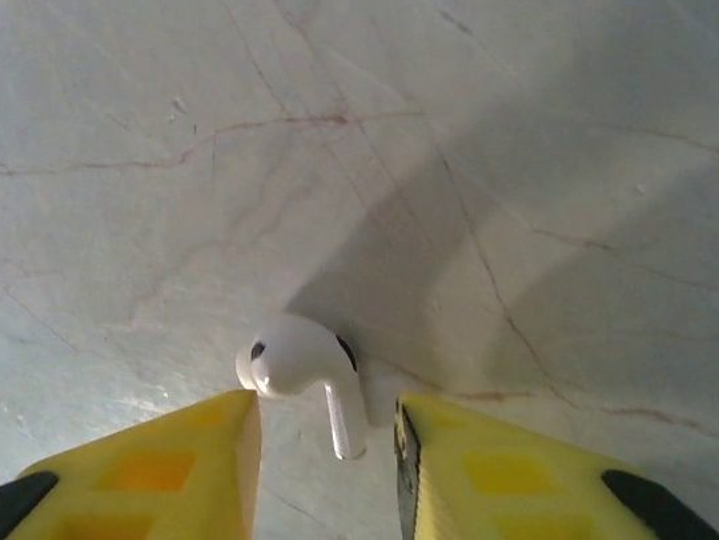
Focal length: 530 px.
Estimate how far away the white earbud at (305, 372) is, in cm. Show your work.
Physical size ≈ 2.7 cm
Opposite edges: (257, 336), (367, 419)
Size in pixels = √((367 − 257)² + (419 − 336)²) = 138 px
Depth = focal length × physical size / size in pixels = 530 × 2.7 / 138 = 10.4 cm
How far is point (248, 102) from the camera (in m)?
0.095
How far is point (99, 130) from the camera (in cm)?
11.5
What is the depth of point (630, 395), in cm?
7.9
